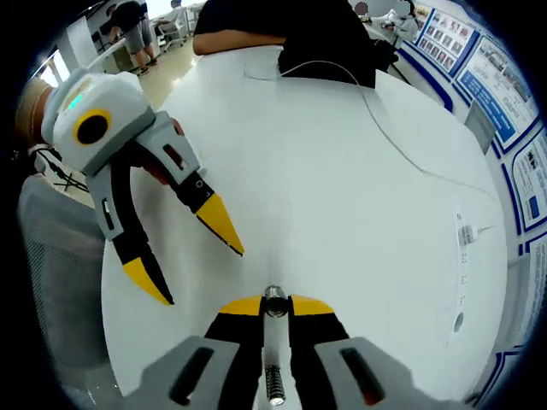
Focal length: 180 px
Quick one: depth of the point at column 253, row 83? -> 10.7 inches
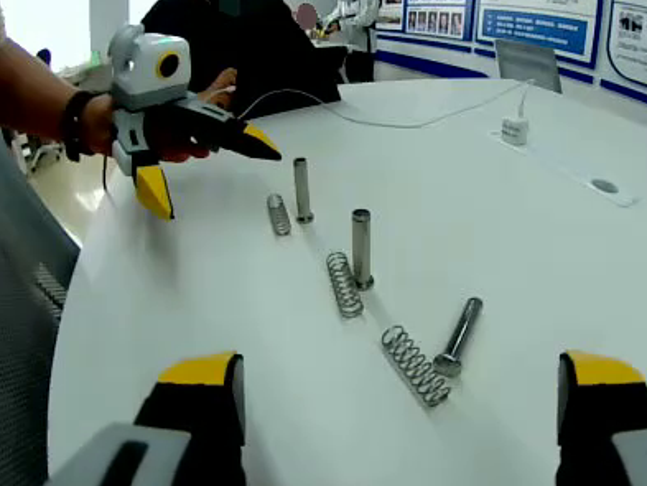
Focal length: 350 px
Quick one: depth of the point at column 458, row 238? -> 11.0 inches
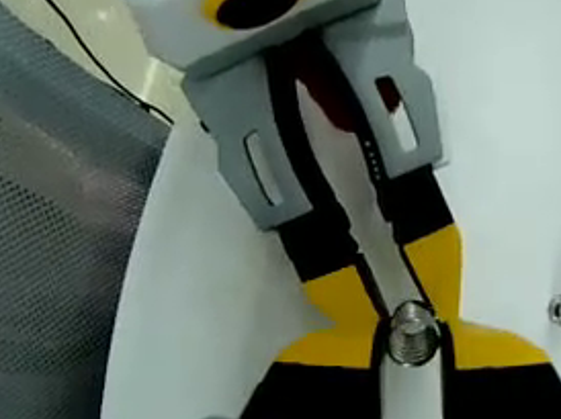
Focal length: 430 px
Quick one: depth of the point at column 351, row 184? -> 8.8 inches
